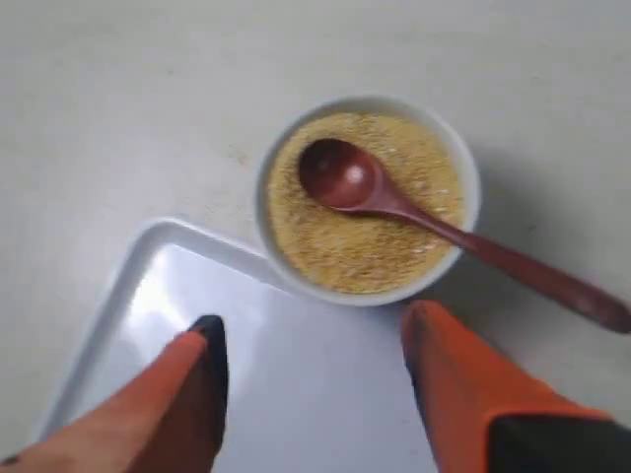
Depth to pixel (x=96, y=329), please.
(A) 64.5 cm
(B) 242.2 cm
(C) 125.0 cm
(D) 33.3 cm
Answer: (D) 33.3 cm
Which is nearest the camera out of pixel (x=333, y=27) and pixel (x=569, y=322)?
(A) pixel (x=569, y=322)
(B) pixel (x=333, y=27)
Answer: (A) pixel (x=569, y=322)
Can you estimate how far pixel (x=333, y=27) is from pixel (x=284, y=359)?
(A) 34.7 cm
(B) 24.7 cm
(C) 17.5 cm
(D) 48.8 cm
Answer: (B) 24.7 cm
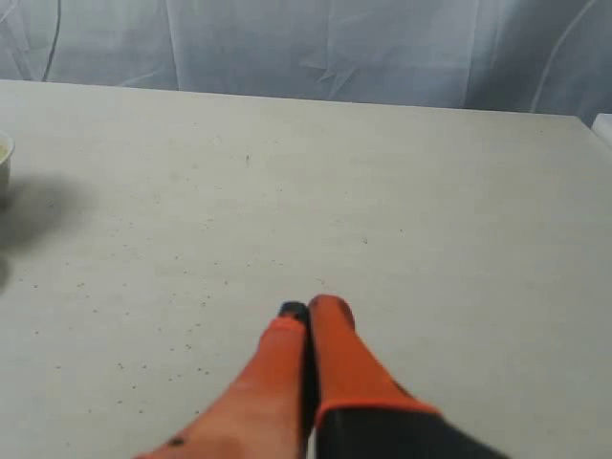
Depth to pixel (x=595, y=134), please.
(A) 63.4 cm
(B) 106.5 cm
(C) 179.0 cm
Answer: (A) 63.4 cm
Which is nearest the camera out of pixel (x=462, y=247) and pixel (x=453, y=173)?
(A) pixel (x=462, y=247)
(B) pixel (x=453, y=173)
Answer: (A) pixel (x=462, y=247)
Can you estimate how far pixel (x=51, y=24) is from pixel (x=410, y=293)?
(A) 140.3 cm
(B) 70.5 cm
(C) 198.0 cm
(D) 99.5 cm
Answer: (B) 70.5 cm
